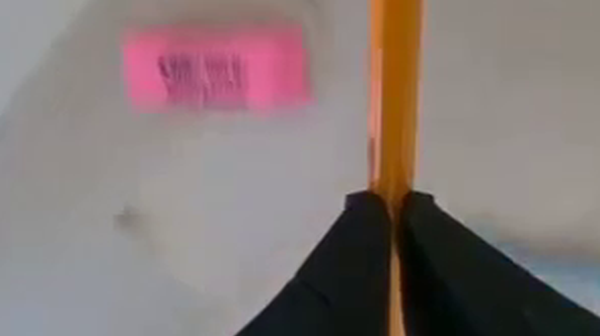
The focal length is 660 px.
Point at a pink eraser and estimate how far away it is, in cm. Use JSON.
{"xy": [193, 67], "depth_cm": 17.6}
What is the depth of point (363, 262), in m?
0.081
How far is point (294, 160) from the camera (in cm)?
18.4
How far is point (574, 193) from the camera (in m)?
0.173
